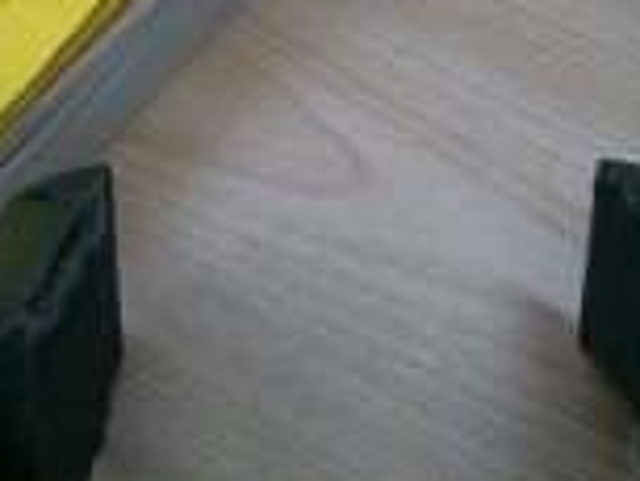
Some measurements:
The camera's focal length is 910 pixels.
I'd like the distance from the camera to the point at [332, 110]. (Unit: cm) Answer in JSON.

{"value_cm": 12.7}

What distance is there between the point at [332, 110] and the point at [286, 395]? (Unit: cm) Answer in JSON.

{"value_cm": 4.1}

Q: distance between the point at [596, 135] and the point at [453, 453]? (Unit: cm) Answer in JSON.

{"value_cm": 4.9}

